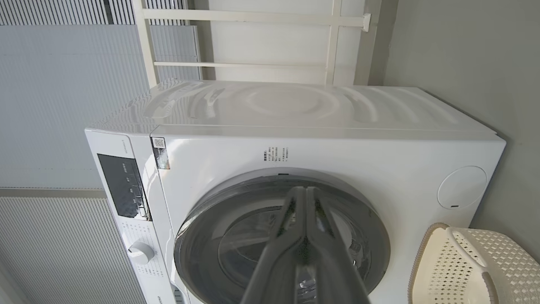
depth to the surface at <262, 95> ... 659 millimetres
viewer distance to the surface at <482, 147> ... 455 millimetres
closest between the surface at <442, 297> and the surface at <247, 146> ... the surface at <247, 146>
the surface at <119, 278> depth estimate ... 1801 millimetres
the surface at <76, 75> depth from viewpoint ... 1253 millimetres
